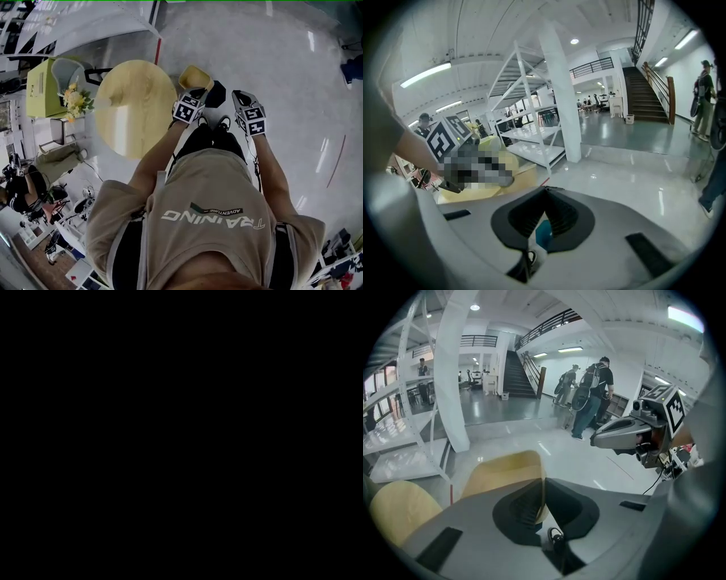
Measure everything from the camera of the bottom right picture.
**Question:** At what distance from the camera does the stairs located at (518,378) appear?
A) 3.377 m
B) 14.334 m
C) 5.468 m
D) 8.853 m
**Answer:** A) 3.377 m

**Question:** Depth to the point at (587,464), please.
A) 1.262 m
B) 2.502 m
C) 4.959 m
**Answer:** A) 1.262 m

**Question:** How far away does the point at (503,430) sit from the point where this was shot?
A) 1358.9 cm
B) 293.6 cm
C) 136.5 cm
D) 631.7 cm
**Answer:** C) 136.5 cm

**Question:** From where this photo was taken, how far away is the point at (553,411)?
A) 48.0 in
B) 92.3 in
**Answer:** B) 92.3 in

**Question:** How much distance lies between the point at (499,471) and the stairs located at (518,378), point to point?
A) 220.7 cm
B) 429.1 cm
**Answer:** B) 429.1 cm

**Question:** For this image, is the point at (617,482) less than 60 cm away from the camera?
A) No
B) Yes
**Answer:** A) No

